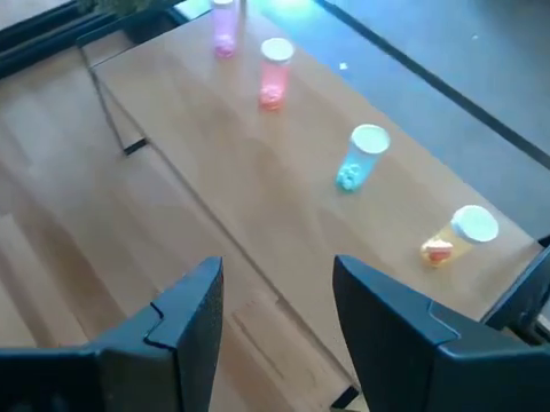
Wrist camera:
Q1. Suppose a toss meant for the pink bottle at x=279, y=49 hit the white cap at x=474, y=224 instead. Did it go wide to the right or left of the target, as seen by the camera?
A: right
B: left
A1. A: right

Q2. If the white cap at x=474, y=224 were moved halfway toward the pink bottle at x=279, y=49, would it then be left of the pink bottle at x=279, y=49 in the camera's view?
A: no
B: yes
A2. A: no

